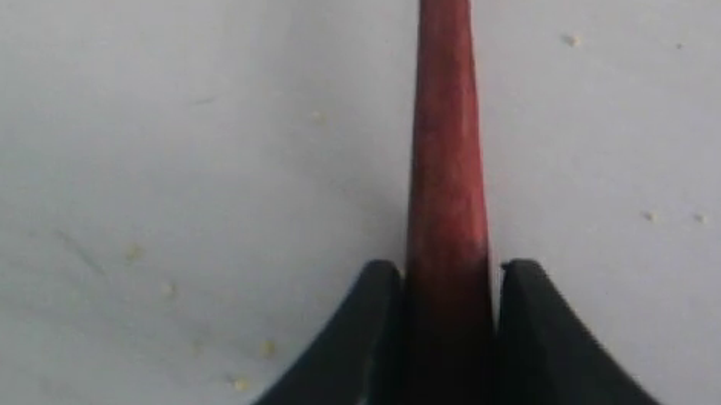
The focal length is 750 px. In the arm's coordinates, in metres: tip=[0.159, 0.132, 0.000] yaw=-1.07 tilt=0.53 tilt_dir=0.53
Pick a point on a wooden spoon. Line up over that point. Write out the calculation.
Wooden spoon: pixel (450, 368)
Spot straight below the gripper: (451, 315)
Error right in the picture ≈ 0.000 m
Error up in the picture ≈ -0.006 m
Picture right, in the arm's axes = (cos(yaw), sin(yaw)) = (cos(-1.07), sin(-1.07)) = (0.480, -0.877)
Picture up, in the arm's axes = (-sin(yaw), cos(yaw)) = (0.877, 0.480)
Move = error right × picture right + error up × picture up = 0.000 × (0.480, -0.877) + (-0.006) × (0.877, 0.480) = (-0.005, -0.003) m
Goal = tip + move = (0.159, 0.132) + (-0.005, -0.003) = (0.154, 0.129) m
Length of the move = √((-0.005)² + (-0.003)²) = 0.006 m
Already lined up (within 0.02 m)? 0.006 < 0.02, so yes
